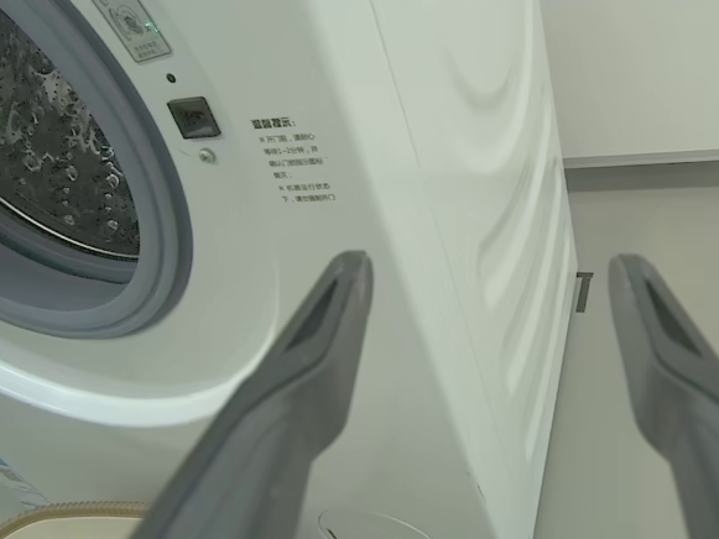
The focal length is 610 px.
how far away is the spot at pixel column 444, row 64 from the camera in this shot
[A] 35.0 centimetres
[B] 84.2 centimetres
[C] 54.3 centimetres
Answer:
[A] 35.0 centimetres
What's the camera's distance to the spot at pixel column 97, row 40?
[A] 20.1 centimetres
[B] 13.3 centimetres
[C] 30.4 centimetres
Answer:
[C] 30.4 centimetres
Distance of the spot at pixel column 210, row 6 from the lens?
[A] 24.6 centimetres
[B] 13.1 centimetres
[C] 6.9 centimetres
Answer:
[A] 24.6 centimetres
Range to the spot at pixel column 46, row 360?
[A] 105.6 centimetres
[B] 208.8 centimetres
[C] 53.4 centimetres
Answer:
[C] 53.4 centimetres
